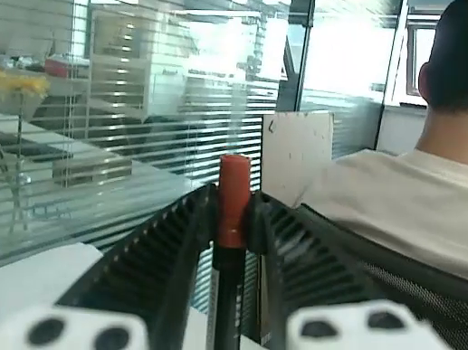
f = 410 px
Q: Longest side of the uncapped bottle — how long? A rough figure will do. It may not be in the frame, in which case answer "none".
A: none
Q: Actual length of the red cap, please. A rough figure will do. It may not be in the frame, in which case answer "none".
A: About 1 inch.
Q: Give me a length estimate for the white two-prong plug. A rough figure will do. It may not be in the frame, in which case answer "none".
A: none
